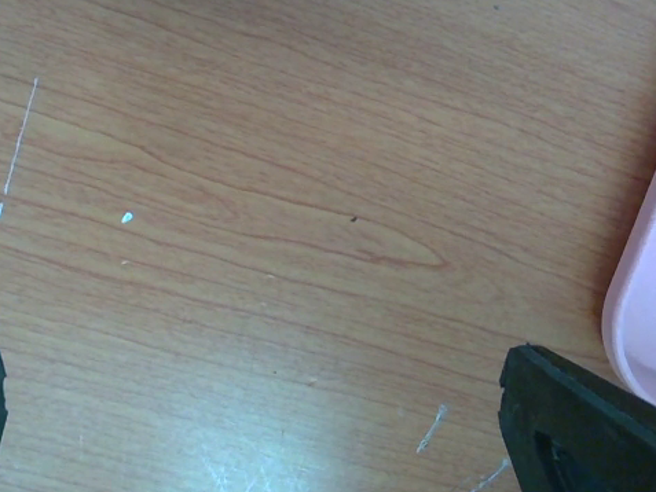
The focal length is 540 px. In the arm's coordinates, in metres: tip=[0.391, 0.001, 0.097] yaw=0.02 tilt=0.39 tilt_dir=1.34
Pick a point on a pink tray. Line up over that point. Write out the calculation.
Pink tray: at (649, 300)
Spot straight below the gripper: (227, 276)
Gap right in the image ≈ 0.150 m
Gap up in the image ≈ -0.011 m
Image right, in the arm's axes = (cos(yaw), sin(yaw)) = (cos(0.02), sin(0.02)) = (1.000, 0.020)
Image up, in the arm's axes = (-sin(yaw), cos(yaw)) = (-0.020, 1.000)
Move = gap right × image right + gap up × image up = 0.150 × (1.000, 0.020) + (-0.011) × (-0.020, 1.000) = (0.150, -0.008) m
New position = tip + move = (0.391, 0.001) + (0.150, -0.008) = (0.541, -0.007) m
Length of the move = √(0.150² + (-0.008)²) = 0.150 m
Lined up before moving (within 0.02 m)? 0.150 ≥ 0.02, so no
